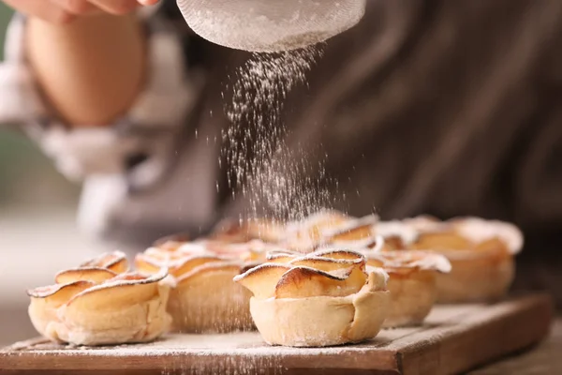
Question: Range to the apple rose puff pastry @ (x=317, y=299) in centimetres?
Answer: The apple rose puff pastry @ (x=317, y=299) lies at roughly 72.7 centimeters from the camera.

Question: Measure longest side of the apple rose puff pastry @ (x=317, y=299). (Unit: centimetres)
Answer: The estimated length of the apple rose puff pastry @ (x=317, y=299) is 7.8 centimeters.

